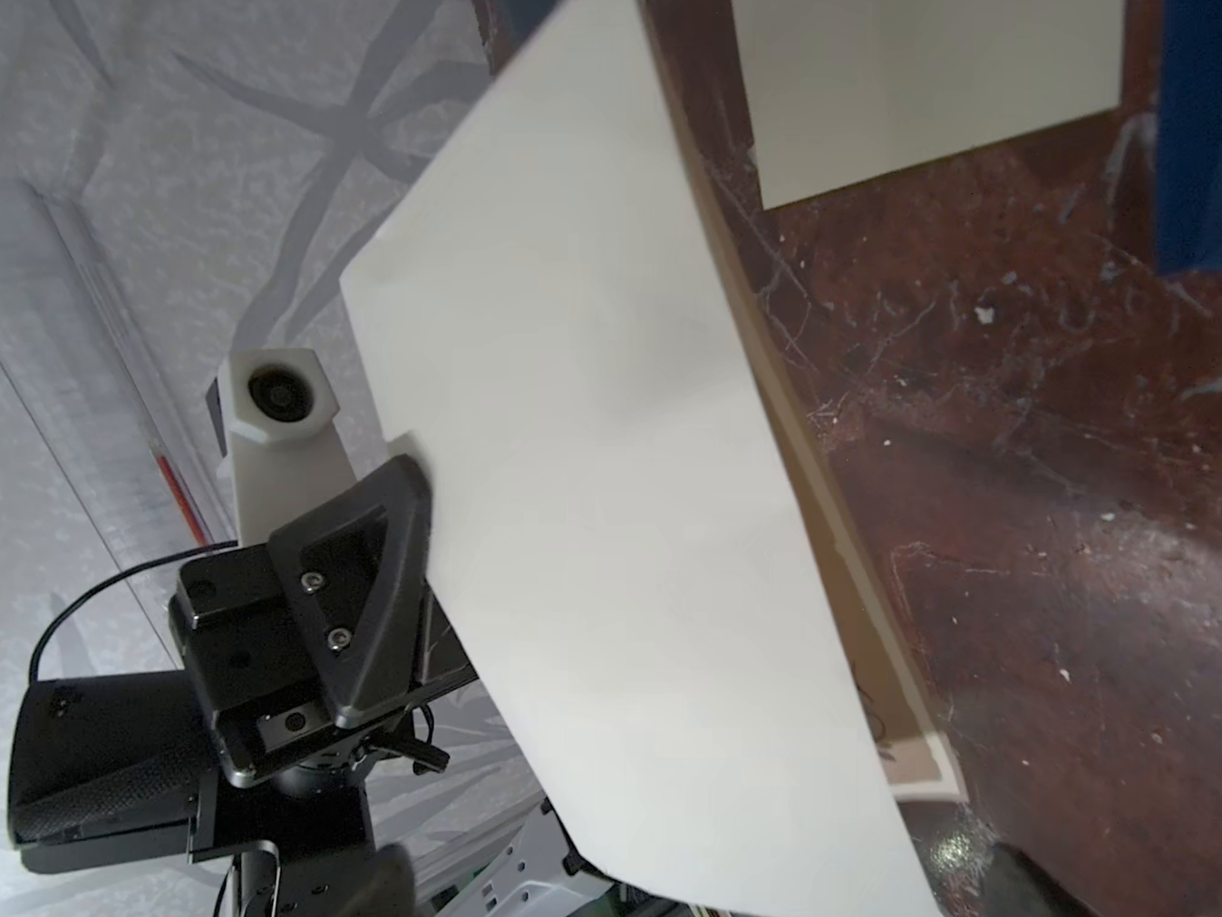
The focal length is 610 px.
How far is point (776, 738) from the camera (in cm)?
12.6
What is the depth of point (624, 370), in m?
0.12
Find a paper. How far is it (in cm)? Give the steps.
Position in the image: (625, 580)
Edges: (477, 105), (736, 909)
Size in the image = √((736 − 477)² + (909 − 105)²) = 845 px
Actual size ≈ 18.4 cm
Depth = focal length × actual size ÷ size in the image = 610 × 18.4 ÷ 845 = 13.3 cm
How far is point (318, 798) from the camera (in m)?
0.29
